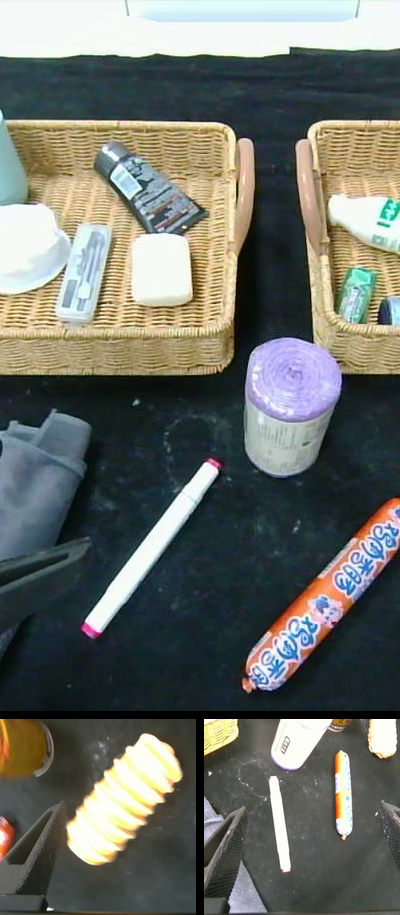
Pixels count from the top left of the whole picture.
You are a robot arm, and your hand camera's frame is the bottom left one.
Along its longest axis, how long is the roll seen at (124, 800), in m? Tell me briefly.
Around 0.144 meters, longest side.
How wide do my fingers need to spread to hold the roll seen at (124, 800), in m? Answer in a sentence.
It measures about 0.060 meters.
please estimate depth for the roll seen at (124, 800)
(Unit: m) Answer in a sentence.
The roll seen at (124, 800) sits about 0.163 meters away.
